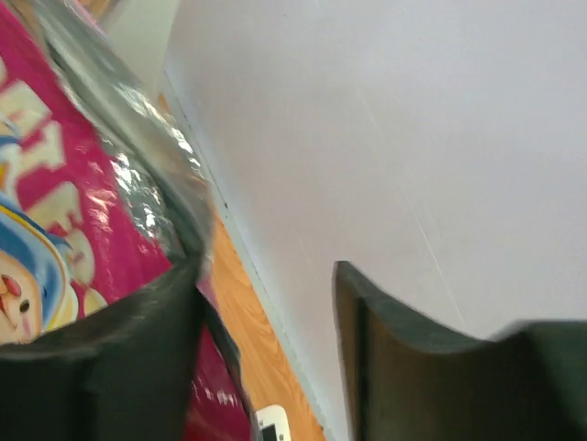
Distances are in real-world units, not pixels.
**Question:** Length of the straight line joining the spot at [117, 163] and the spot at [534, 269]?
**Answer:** 305 mm

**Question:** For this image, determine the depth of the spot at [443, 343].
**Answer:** 70 mm

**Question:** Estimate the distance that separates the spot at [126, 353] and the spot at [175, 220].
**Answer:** 74 mm

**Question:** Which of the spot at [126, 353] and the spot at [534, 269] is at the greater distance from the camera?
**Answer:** The spot at [534, 269]

